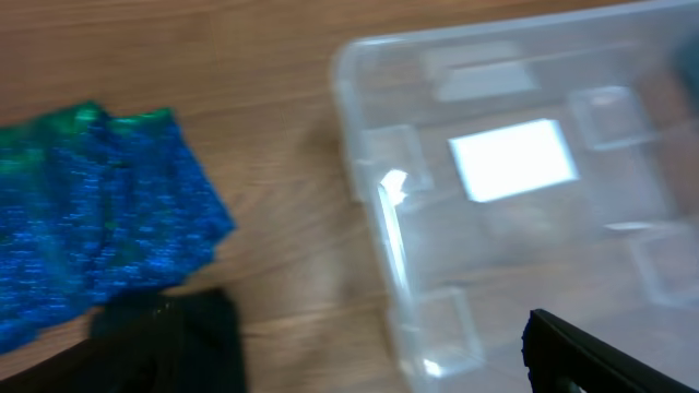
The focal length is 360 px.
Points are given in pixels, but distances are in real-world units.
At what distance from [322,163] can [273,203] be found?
0.063 metres

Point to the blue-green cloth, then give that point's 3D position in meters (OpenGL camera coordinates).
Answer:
(98, 207), at (-0.228, -0.009, -0.316)

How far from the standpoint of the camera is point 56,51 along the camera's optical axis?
0.352 m

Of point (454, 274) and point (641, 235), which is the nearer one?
point (454, 274)

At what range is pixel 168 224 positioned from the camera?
0.324 metres

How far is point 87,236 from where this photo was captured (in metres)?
0.309

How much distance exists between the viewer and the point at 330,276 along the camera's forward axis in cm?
33.3

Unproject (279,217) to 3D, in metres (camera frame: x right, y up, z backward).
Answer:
(-0.070, -0.019, -0.340)

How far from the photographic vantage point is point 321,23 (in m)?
0.397

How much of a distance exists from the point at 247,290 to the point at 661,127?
0.505 meters

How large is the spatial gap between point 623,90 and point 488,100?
19.5cm

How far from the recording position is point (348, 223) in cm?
34.7

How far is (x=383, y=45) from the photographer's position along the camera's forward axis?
0.238 metres

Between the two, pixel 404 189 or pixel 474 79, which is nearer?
pixel 474 79

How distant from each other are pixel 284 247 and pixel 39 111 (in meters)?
0.268

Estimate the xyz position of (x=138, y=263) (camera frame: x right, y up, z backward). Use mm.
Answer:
(-189, -58, -311)

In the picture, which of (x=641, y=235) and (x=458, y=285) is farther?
(x=641, y=235)

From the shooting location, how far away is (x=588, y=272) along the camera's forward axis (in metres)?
0.365
